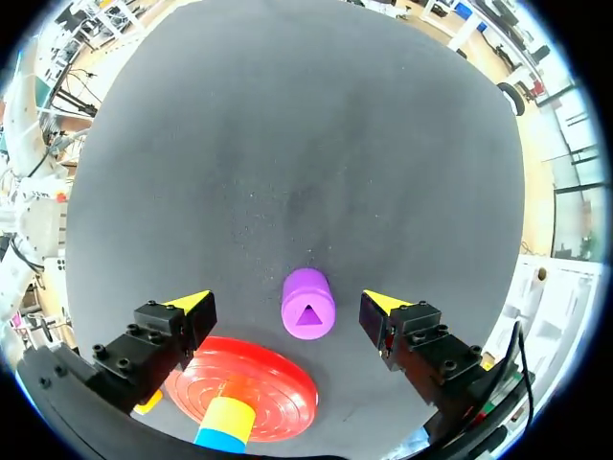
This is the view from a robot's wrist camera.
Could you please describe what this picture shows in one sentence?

A wide-angle view from above shows a robot gripper with two black fingers over a dark grey surface, with a purple cylindrical object between the fingers and a round red object nearby, and a cluttered room around the edges.

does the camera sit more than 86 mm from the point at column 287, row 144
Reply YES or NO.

YES.

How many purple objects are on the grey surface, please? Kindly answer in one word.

One

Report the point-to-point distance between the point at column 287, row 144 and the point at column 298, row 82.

About 66 mm apart.

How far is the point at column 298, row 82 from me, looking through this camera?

I'd say 154 mm.

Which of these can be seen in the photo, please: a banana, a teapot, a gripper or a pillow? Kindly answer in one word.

Gripper

